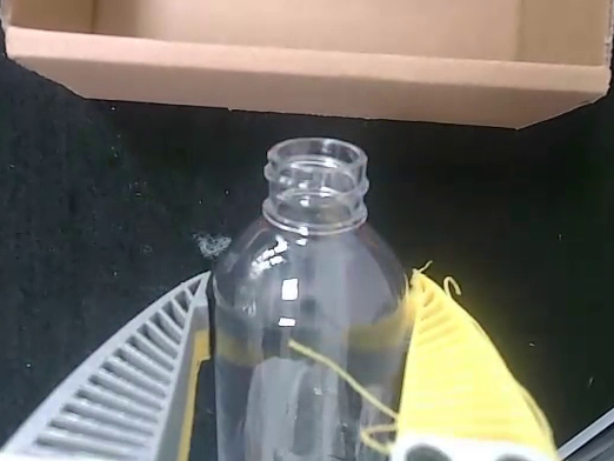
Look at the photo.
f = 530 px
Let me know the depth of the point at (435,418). 8.8 centimetres.
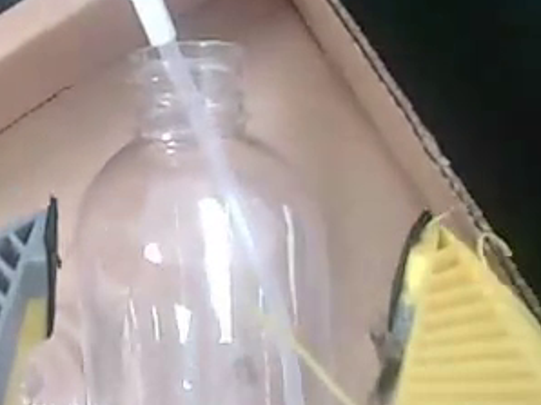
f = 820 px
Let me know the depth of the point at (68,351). 18.4 centimetres.
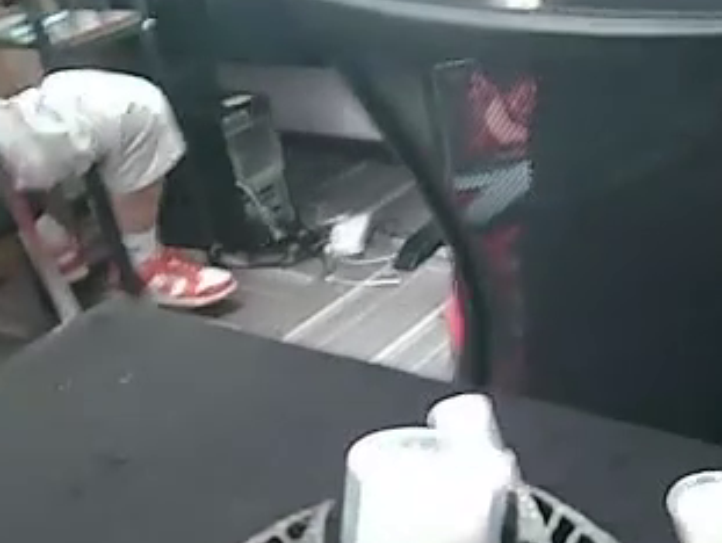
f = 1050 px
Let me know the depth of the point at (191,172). 220.8 centimetres.
